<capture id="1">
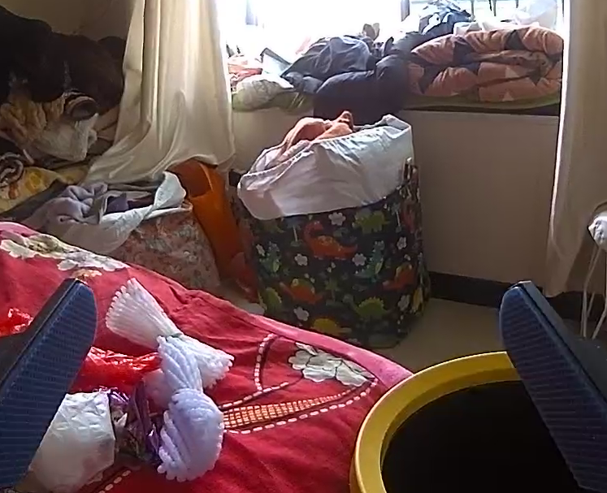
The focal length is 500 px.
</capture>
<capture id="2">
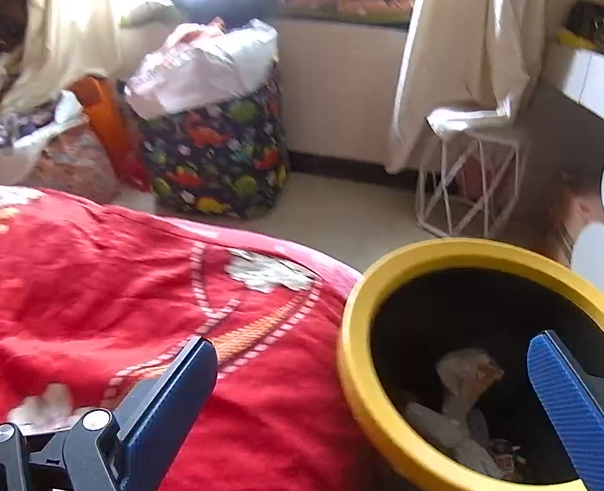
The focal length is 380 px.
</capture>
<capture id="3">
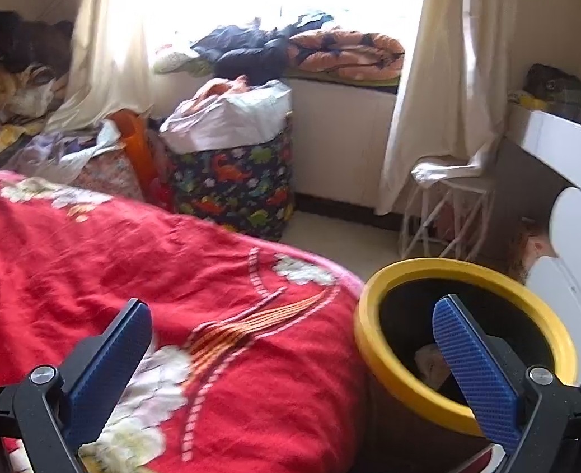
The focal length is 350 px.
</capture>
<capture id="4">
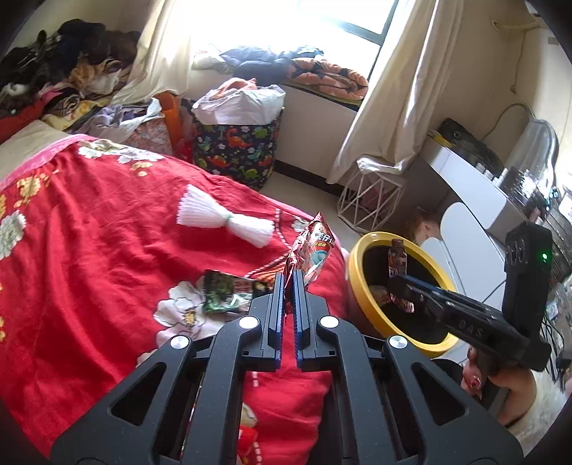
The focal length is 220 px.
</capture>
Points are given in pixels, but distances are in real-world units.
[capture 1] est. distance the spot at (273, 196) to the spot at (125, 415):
1.0 meters
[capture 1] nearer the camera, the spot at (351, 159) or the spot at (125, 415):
the spot at (125, 415)
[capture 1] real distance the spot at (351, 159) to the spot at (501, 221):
0.6 meters
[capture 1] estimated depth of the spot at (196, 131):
1.9 meters
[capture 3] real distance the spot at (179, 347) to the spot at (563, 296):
0.8 meters
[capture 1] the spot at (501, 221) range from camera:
1.5 meters
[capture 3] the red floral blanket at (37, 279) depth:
0.3 meters
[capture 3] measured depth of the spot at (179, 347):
0.3 meters
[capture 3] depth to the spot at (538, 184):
1.2 meters
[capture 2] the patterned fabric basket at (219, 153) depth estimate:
1.1 meters
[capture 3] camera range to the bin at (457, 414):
0.2 meters
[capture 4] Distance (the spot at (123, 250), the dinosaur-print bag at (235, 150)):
1.0 meters
